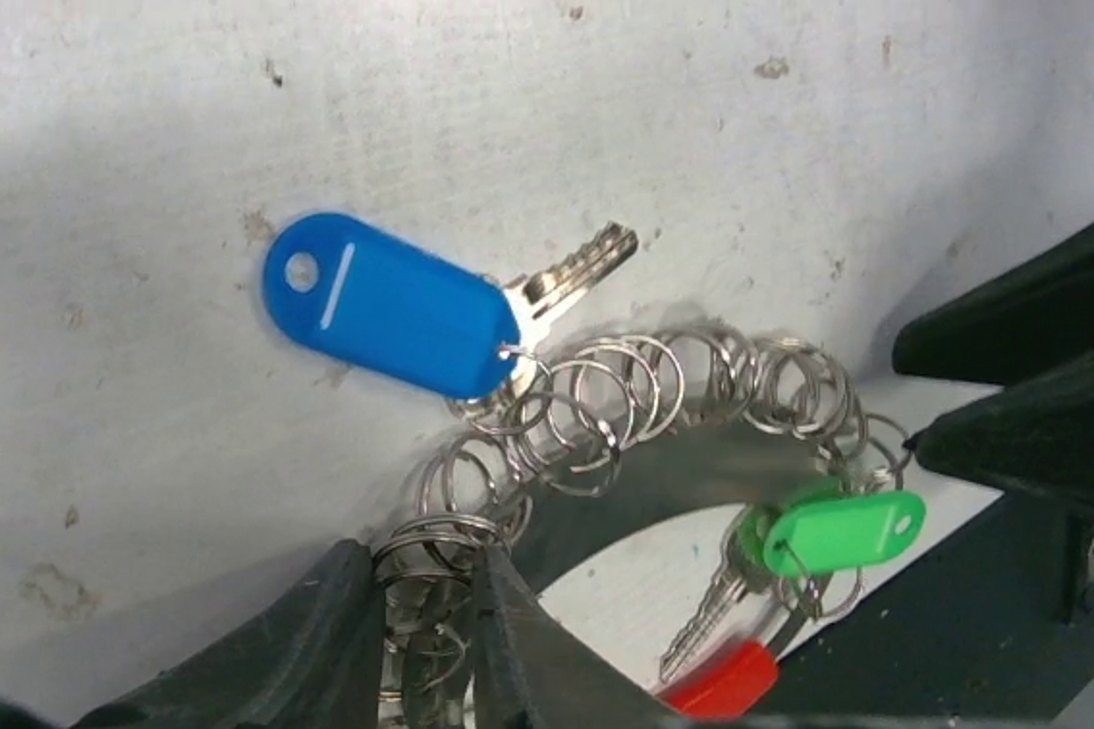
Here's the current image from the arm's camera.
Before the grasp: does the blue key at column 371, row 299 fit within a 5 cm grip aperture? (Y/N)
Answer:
Y
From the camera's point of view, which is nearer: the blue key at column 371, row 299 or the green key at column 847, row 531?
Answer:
Going with the blue key.
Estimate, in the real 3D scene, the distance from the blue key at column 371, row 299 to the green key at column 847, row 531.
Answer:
Best guess: 14.4 cm.
